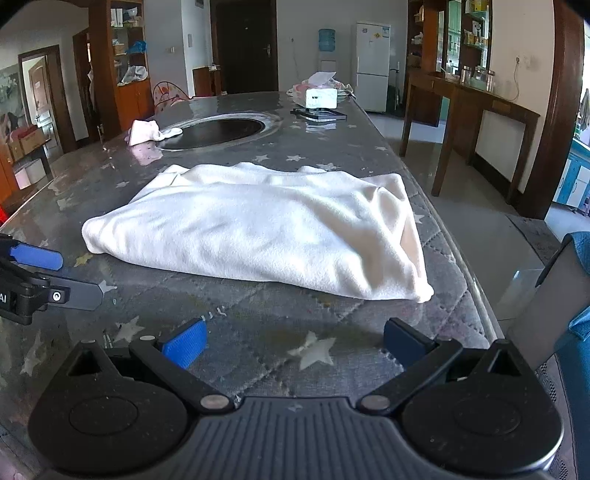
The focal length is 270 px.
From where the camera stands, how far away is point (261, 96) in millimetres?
828

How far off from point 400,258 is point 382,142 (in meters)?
0.343

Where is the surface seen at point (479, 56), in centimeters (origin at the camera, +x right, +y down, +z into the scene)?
(190.9, -204.5, 175.1)

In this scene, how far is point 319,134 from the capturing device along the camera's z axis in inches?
17.44

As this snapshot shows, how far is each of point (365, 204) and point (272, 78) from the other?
4495 millimetres

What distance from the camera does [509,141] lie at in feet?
4.977

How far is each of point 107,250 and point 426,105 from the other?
13.445ft

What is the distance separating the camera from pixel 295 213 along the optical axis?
20.5cm

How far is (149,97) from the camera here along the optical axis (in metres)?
2.949

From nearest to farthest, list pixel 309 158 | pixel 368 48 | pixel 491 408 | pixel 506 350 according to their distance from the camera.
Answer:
pixel 491 408, pixel 506 350, pixel 309 158, pixel 368 48

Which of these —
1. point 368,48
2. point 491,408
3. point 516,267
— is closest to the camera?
point 491,408

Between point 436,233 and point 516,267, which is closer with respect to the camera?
point 436,233

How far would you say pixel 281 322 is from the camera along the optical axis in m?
0.160

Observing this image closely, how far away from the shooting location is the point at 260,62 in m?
3.563

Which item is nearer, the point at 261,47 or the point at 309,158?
the point at 309,158

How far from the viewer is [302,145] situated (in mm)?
399

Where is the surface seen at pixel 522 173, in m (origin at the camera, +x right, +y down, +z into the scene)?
(1.684, -0.599, 1.428)

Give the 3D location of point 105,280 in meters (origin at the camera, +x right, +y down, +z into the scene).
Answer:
(-0.155, 0.020, 0.185)

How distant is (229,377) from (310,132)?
43.2 cm

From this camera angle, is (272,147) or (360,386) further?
(272,147)

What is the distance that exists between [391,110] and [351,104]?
141.15 inches

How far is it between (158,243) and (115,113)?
11.468 feet

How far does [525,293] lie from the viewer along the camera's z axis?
0.991 meters
